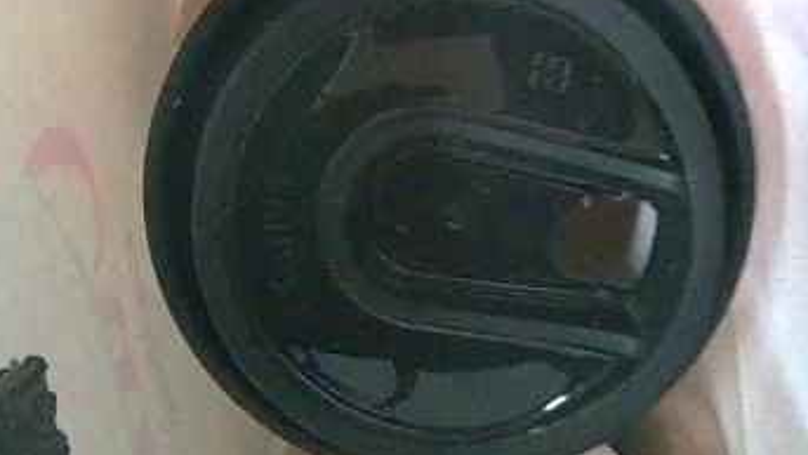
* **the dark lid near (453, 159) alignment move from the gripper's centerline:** 0.5 centimetres to the left and 0.7 centimetres up
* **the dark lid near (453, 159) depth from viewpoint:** 12.8 centimetres
